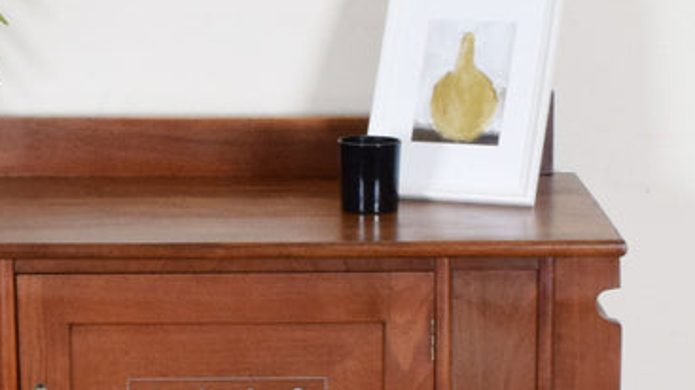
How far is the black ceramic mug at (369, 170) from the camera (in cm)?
245.3
